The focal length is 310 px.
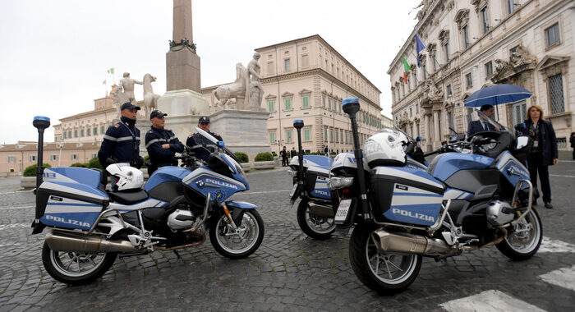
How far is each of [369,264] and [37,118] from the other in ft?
11.3

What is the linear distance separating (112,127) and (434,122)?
37.2m

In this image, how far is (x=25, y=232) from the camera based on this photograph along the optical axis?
5137 mm

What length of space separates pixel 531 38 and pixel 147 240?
23.8m

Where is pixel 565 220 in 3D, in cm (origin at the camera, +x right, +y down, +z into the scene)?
(405, 94, 448)

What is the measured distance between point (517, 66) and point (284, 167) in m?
15.9

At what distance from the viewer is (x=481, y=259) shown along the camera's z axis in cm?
322

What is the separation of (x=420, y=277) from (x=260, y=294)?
146cm

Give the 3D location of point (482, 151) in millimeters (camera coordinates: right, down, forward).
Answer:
(2041, -47, 3223)

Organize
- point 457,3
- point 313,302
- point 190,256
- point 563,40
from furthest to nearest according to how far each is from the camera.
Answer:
point 457,3 > point 563,40 > point 190,256 > point 313,302

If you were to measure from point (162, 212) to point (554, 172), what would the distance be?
13383mm

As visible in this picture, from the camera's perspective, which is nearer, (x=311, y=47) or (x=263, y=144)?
(x=263, y=144)

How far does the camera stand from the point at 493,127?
3764 millimetres

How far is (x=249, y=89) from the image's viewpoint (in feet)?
65.1

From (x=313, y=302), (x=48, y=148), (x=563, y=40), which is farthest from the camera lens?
(x=48, y=148)

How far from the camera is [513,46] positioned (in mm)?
20438

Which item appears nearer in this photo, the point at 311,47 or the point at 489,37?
the point at 489,37

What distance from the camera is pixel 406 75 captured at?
42.5 metres

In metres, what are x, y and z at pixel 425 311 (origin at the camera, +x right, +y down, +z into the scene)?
(0.99, 1.12, 2.21)

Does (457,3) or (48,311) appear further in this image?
(457,3)

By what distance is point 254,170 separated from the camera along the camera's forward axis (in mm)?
17516

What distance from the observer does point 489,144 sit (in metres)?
3.29

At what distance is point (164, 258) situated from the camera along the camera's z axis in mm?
3668
